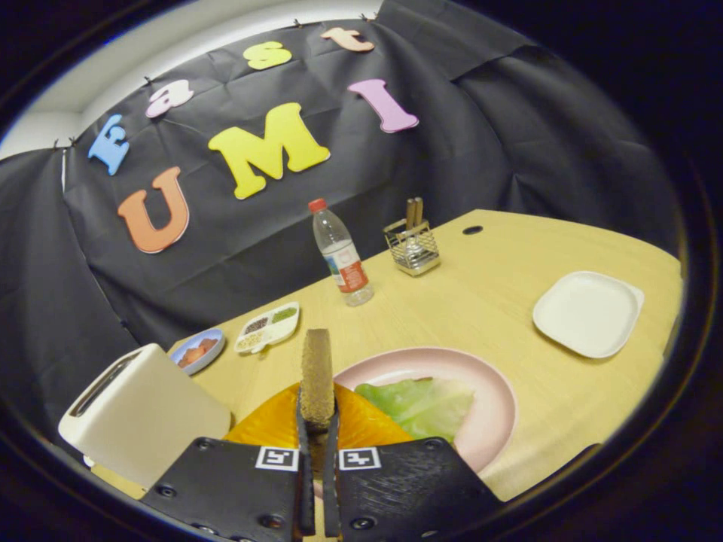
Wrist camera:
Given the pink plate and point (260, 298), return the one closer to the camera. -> The pink plate.
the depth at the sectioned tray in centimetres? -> 47.3 centimetres.
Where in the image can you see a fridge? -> Not in frame.
